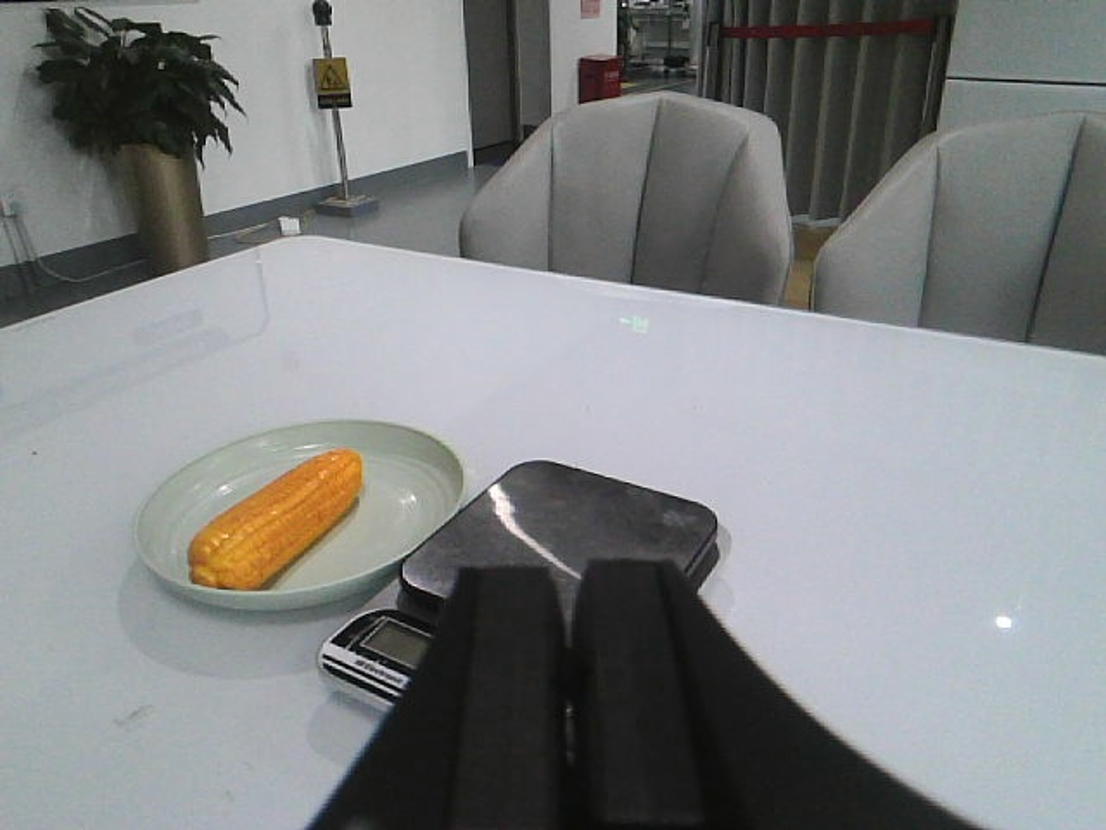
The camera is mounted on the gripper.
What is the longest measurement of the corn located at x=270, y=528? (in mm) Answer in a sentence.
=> Measured end to end, the corn located at x=270, y=528 is approximately 124 millimetres.
